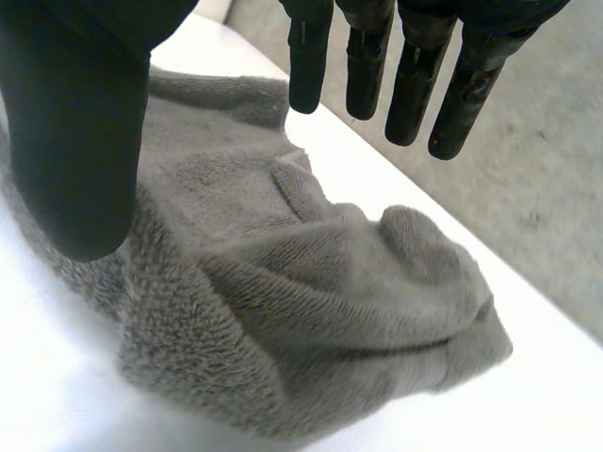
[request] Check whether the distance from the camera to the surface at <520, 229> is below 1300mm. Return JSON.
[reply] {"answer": true}
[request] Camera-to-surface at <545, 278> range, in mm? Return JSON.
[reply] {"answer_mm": 526}
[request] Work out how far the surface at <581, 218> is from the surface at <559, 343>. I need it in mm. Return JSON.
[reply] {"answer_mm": 169}
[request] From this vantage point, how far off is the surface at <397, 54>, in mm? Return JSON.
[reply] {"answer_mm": 625}
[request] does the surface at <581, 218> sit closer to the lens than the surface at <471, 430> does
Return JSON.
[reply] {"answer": false}
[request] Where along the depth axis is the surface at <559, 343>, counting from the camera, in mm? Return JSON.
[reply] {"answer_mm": 454}
